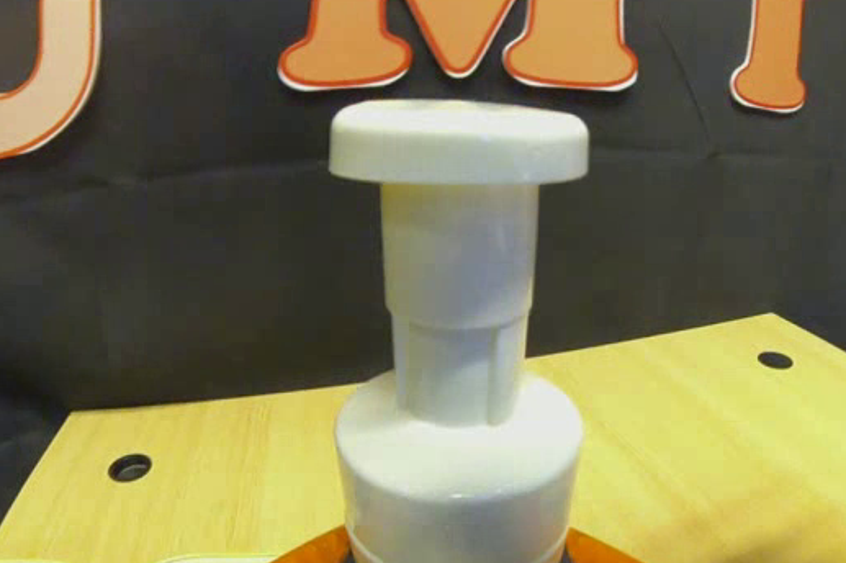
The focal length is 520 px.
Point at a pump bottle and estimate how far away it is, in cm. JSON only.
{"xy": [457, 452], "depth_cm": 8.8}
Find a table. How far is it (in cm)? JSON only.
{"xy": [724, 483], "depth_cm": 46.5}
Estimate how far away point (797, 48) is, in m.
0.545
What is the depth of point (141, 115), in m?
0.419
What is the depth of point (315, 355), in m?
0.623
